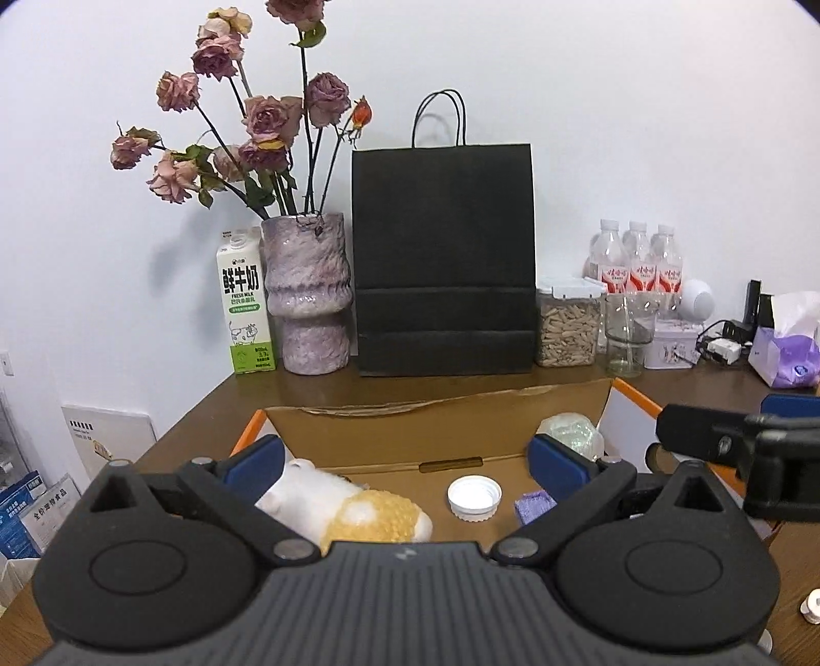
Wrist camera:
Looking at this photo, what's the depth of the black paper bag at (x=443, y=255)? ~51.6 cm.
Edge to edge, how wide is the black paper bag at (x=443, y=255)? ~25.3 cm.
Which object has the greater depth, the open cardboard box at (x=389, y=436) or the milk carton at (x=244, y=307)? The milk carton.
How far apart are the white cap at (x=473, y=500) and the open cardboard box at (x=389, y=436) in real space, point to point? ~9.6 cm.
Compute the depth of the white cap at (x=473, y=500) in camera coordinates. ~27.0 cm.
